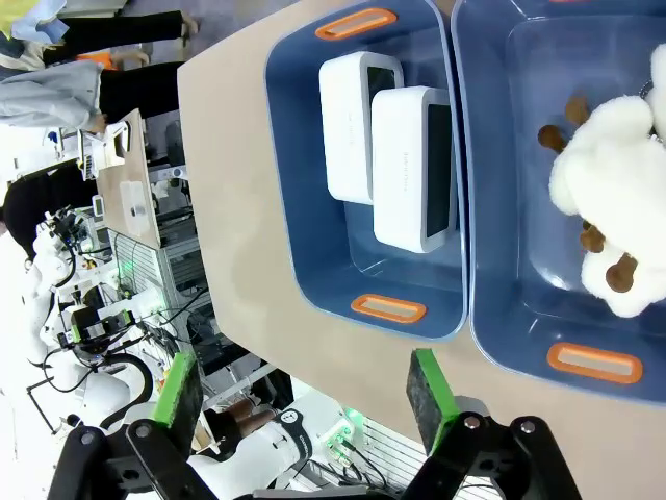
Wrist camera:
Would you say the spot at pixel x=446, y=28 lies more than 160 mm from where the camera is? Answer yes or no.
Yes
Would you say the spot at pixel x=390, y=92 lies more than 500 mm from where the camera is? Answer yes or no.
No
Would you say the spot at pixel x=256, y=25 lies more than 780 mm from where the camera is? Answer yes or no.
No
